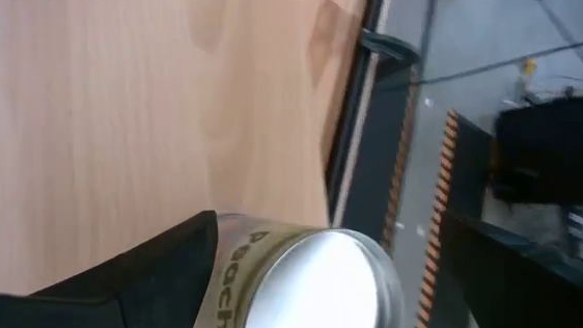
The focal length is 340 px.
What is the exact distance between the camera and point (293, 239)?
119 millimetres

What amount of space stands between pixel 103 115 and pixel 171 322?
0.13 metres

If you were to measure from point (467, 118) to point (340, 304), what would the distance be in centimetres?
242.5

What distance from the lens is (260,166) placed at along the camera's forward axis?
213mm

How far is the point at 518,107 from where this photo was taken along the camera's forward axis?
7.788 ft

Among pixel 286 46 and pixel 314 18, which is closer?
pixel 286 46

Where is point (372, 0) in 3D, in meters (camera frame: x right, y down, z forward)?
(0.117, -0.234, 0.475)

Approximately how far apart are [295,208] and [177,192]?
0.253 feet

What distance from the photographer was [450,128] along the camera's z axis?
2.10 meters

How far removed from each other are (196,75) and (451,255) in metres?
0.16

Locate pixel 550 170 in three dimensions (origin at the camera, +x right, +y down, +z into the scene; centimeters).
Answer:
(162.5, 4.2, 203.3)

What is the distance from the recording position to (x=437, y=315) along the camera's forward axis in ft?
6.05

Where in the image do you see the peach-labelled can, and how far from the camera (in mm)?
[305,294], 116 mm

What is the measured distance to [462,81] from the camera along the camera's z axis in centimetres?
223.3

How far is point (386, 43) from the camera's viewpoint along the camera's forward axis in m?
0.45

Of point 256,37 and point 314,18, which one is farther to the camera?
point 314,18

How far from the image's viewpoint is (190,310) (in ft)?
0.28

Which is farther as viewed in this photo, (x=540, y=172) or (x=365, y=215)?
(x=540, y=172)
